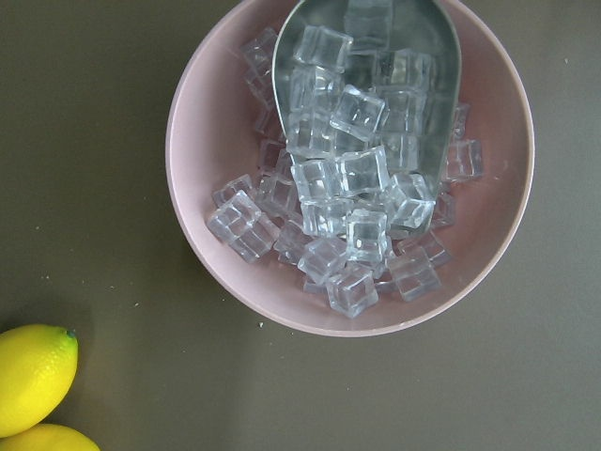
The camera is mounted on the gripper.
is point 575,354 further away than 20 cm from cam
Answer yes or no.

Yes

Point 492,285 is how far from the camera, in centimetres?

Approximately 33.7 cm.

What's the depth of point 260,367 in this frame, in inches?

Its depth is about 13.5 in.

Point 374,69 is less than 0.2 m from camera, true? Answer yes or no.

No

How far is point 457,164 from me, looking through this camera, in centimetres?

Somewhere near 27.9 cm.

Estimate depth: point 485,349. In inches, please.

13.4 in.

